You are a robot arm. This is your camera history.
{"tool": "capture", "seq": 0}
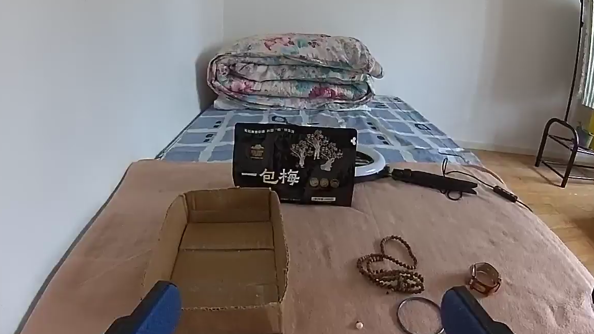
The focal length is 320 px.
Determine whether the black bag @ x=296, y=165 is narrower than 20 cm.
Yes.
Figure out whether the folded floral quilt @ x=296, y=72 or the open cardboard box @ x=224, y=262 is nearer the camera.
The open cardboard box.
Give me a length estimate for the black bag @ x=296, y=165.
About 23.5 cm.
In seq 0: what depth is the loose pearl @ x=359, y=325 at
About 36.2 cm.
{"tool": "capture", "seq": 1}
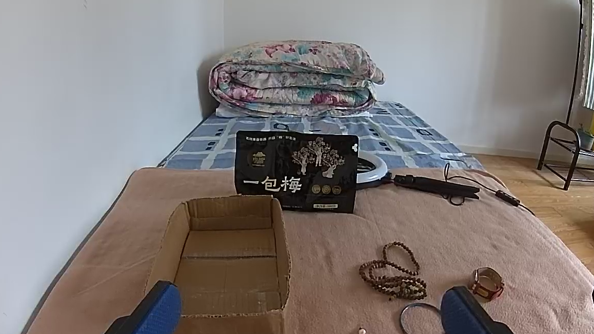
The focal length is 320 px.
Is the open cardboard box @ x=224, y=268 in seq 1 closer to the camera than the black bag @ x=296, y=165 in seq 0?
Yes.
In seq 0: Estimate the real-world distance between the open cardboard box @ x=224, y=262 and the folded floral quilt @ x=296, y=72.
About 101.4 cm.
